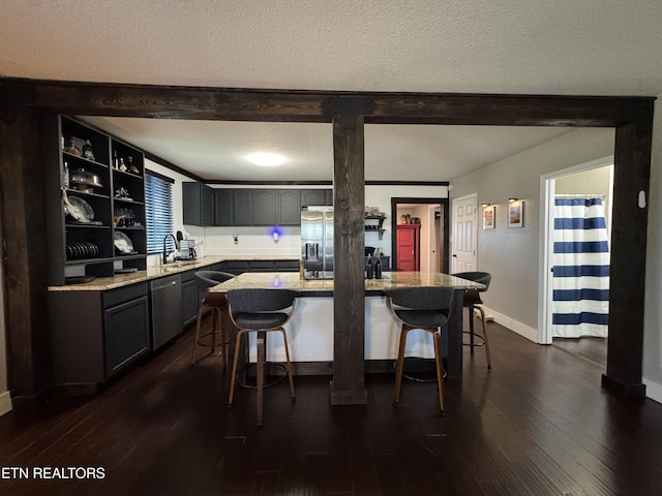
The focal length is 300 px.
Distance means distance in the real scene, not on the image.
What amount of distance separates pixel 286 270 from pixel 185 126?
3.07 metres

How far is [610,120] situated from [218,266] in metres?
5.10

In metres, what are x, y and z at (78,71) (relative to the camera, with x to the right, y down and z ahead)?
(-1.71, -1.19, 2.03)

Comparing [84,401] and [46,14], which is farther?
[84,401]

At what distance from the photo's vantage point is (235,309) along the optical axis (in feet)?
7.31

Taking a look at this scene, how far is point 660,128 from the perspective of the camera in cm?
234

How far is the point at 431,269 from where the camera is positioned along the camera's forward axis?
773 cm

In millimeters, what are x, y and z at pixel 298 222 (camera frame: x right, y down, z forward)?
(-628, -488, 5801)

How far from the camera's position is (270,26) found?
1593 mm

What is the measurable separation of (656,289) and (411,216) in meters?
6.21

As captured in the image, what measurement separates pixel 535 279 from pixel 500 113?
2324 mm

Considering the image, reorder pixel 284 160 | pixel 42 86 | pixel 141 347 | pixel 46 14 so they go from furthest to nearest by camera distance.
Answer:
1. pixel 284 160
2. pixel 141 347
3. pixel 42 86
4. pixel 46 14

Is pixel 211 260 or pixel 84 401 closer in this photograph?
pixel 84 401

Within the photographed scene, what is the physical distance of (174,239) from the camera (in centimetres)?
463

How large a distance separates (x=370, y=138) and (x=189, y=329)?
138 inches

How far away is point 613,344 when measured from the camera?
8.43ft

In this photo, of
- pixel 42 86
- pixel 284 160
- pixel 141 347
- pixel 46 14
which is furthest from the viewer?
pixel 284 160

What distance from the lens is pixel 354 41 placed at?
171 centimetres

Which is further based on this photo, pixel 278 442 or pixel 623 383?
pixel 623 383

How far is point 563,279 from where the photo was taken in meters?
3.83

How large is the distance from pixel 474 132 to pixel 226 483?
3.66 metres

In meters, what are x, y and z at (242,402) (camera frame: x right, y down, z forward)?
(-0.70, 1.23, 2.39)

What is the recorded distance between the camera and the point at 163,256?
14.1 feet
